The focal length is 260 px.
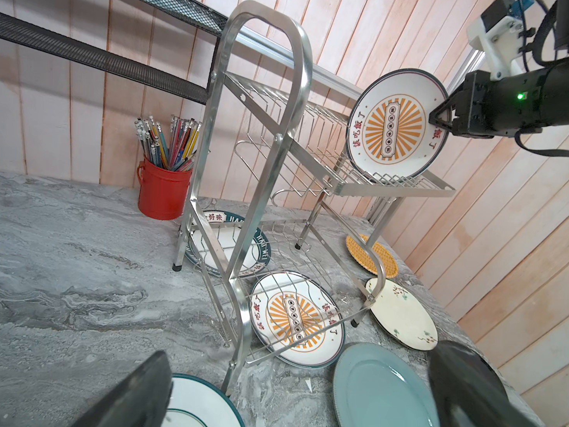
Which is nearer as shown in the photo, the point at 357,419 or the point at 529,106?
the point at 529,106

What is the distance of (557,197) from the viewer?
61.5 cm

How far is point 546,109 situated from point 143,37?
0.63 meters

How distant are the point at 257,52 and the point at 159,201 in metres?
0.38

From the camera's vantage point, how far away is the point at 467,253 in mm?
774

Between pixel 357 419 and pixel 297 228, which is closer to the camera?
pixel 357 419

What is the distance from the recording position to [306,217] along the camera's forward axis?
2.757 feet

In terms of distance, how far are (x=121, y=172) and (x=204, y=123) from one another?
374mm

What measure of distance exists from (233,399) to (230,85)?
1.280 feet

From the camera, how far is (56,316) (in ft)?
1.20

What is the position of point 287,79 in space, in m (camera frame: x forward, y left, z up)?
(0.657, -0.009, 0.314)

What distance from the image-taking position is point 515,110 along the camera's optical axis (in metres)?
0.27

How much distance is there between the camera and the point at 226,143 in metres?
0.69

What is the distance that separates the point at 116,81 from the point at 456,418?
0.67 meters

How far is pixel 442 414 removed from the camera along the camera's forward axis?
0.270 ft

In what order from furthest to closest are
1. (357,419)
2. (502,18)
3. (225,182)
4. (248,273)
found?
(225,182)
(248,273)
(357,419)
(502,18)

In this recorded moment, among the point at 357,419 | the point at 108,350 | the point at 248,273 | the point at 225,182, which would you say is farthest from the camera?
the point at 225,182

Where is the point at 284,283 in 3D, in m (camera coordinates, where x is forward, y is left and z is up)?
(0.564, -0.002, -0.142)

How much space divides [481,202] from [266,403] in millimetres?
783

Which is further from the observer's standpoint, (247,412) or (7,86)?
(7,86)

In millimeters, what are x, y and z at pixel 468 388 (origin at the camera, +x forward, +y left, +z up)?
(69, -51, -45)

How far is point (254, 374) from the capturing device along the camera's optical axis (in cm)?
40.1

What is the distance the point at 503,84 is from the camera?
0.29 m
